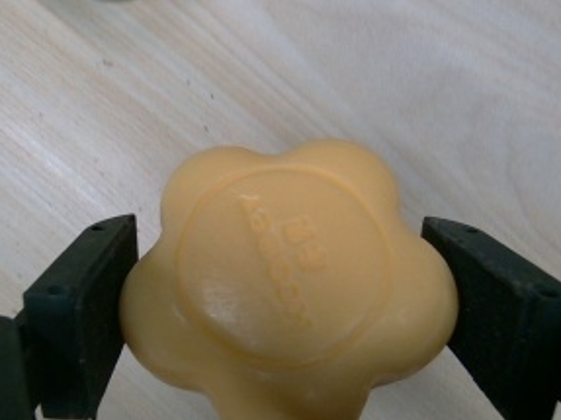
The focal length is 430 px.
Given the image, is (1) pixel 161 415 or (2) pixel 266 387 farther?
(1) pixel 161 415

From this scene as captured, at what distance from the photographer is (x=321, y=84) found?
13.9 cm

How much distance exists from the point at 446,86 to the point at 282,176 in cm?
8.8

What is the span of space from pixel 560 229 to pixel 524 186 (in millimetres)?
17

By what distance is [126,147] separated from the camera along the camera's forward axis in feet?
0.465

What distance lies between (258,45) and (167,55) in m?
0.031

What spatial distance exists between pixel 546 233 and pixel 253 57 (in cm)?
10.8

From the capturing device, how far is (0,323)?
0.062 metres

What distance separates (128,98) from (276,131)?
0.052 meters

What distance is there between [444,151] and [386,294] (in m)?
0.083

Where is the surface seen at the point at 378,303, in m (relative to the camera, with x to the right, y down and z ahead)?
(0.016, 0.015, 0.070)

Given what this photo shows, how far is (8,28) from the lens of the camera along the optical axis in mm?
140

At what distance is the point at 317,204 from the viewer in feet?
0.240

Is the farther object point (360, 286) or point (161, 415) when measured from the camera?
point (161, 415)

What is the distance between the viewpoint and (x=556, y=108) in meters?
0.138

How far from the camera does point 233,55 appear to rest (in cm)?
13.9

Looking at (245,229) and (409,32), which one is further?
(409,32)

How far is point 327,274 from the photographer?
0.070 meters

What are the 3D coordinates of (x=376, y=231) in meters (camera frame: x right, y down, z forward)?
(0.016, 0.004, 0.074)

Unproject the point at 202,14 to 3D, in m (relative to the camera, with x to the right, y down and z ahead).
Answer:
(-0.026, -0.064, 0.139)

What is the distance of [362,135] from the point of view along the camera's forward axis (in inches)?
5.51
